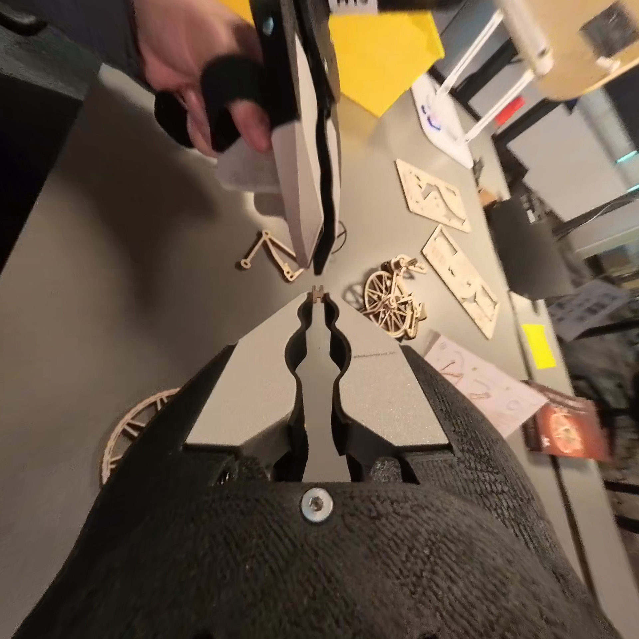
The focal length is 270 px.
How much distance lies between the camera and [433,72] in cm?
129.0

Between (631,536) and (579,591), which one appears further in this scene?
(631,536)

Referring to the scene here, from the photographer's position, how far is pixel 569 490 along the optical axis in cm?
38.4

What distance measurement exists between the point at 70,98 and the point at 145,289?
0.844ft

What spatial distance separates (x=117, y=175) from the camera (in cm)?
18.0

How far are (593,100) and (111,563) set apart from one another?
4.339 meters

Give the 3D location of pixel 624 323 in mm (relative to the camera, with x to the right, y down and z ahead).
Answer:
(2136, 29, 1879)

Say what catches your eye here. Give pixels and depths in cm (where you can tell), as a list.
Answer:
- loose wheel (138, 425)
- part-built wooden bicycle (390, 304): 26.4 cm

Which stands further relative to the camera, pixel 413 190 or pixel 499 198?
pixel 499 198

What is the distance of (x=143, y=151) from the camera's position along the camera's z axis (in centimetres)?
19.5

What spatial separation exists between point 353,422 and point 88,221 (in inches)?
7.72

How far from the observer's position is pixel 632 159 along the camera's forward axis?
320.9 cm

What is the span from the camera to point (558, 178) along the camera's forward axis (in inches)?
135.51

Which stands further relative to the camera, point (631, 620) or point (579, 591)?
point (631, 620)

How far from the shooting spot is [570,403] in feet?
1.417

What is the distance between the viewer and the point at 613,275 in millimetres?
4273

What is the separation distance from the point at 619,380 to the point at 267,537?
16.092 feet

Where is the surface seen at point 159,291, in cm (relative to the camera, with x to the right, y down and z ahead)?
(-10.3, -1.8, 17.2)
